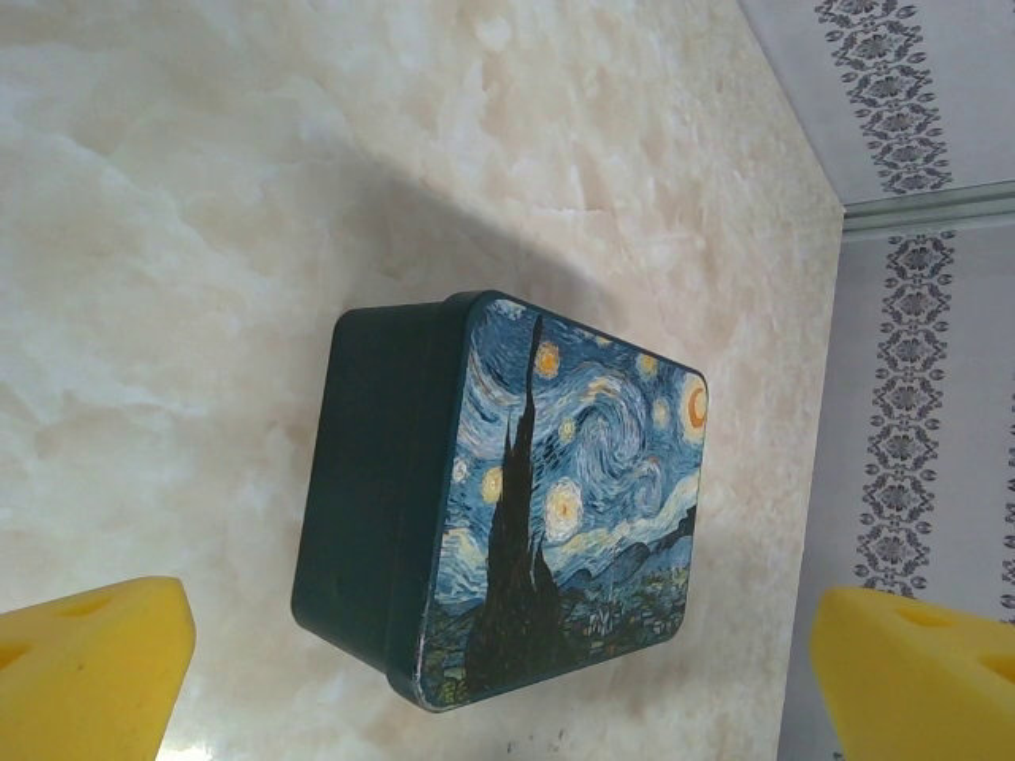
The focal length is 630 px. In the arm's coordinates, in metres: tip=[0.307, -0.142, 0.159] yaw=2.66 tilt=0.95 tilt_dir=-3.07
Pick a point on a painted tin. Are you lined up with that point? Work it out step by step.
Painted tin: pixel (555, 509)
Going straight down, the gripper lands at: (134, 492)
Error right in the picture ≈ 0.110 m
Error up in the picture ≈ -0.011 m
Picture right, in the arm's axes = (cos(yaw), sin(yaw)) = (cos(2.66), sin(2.66)) = (-0.886, 0.463)
Picture up, in the arm's axes = (-sin(yaw), cos(yaw)) = (-0.463, -0.886)
Move = error right * picture right + error up * picture up = 0.110 * (-0.886, 0.463) + (-0.011) * (-0.463, -0.886) = (-0.092, 0.061) m
Goal = tip + move = (0.307, -0.142) + (-0.092, 0.061) = (0.215, -0.081) m
Length of the move = sqrt((-0.092)^2 + 0.061^2) = 0.110 m
Lined up (within 0.02 m)? 0.110 >= 0.02, so no
